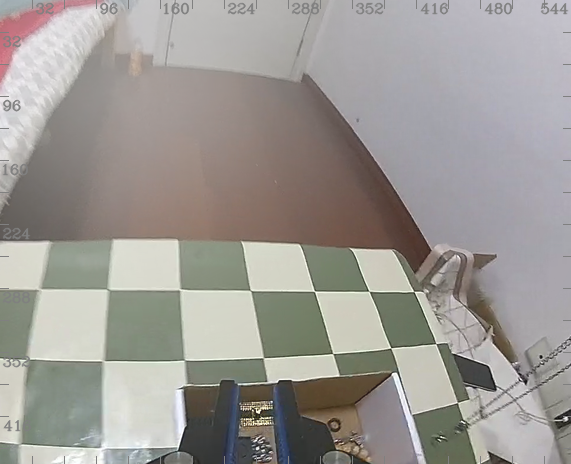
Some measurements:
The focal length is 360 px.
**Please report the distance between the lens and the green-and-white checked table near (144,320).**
32.2 centimetres

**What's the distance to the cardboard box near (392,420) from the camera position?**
26.7 centimetres

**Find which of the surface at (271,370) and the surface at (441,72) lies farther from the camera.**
The surface at (441,72)

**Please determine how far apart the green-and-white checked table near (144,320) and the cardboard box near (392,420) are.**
24.7 centimetres

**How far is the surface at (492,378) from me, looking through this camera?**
73.3 centimetres

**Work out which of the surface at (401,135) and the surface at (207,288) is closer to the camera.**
The surface at (207,288)

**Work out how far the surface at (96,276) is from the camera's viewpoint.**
34.0 centimetres

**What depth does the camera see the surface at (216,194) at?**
119.9 centimetres

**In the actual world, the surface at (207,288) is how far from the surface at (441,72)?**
121.6 centimetres

